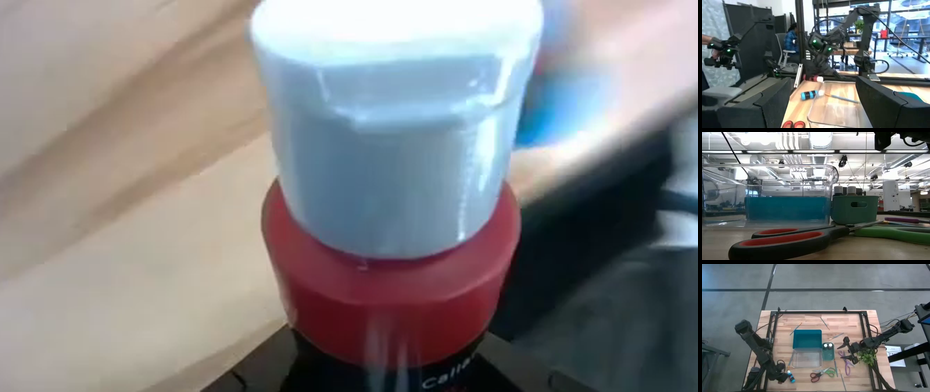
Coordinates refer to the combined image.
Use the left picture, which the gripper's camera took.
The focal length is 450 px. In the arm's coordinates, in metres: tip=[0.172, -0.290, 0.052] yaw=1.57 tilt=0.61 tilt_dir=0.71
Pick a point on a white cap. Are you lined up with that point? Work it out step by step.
White cap: at (395, 116)
Spot straight below the gripper: (379, 330)
Gap right in the picture ≈ -0.013 m (measured parallel to the ground, though from here the point appears right of the landing spot)
Gap up in the picture ≈ 0.070 m
Picture right, in the arm's axes = (cos(yaw), sin(yaw)) = (cos(1.57), sin(1.57)) = (0.001, 1.000)
Picture up, in the arm's axes = (-sin(yaw), cos(yaw)) = (-1.000, 0.001)
Move = gap right × picture right + gap up × picture up = -0.013 × (0.001, 1.000) + 0.070 × (-1.000, 0.001) = (-0.070, -0.013) m
Goal = tip + move = (0.172, -0.290) + (-0.070, -0.013) = (0.102, -0.303) m
Distance to move = √((-0.070)² + (-0.013)²) = 0.071 m
Lined up (within 0.02 m)? 0.071 ≥ 0.02, so no
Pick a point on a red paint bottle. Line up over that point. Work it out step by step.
Red paint bottle: at (389, 290)
Spot straight below the gripper: (379, 330)
Gap right in the picture ≈ -0.014 m (measured parallel to the ground, though from here the point appears right of the landing spot)
Gap up in the picture ≈ 0.049 m
Picture right, in the arm's axes = (cos(yaw), sin(yaw)) = (cos(1.57), sin(1.57)) = (0.001, 1.000)
Picture up, in the arm's axes = (-sin(yaw), cos(yaw)) = (-1.000, 0.001)
Move = gap right × picture right + gap up × picture up = -0.014 × (0.001, 1.000) + 0.049 × (-1.000, 0.001) = (-0.049, -0.014) m
Goal = tip + move = (0.172, -0.290) + (-0.049, -0.014) = (0.123, -0.304) m
Distance to move = √((-0.049)² + (-0.014)²) = 0.051 m
Lined up already (within 0.02 m)? 0.051 ≥ 0.02, so no
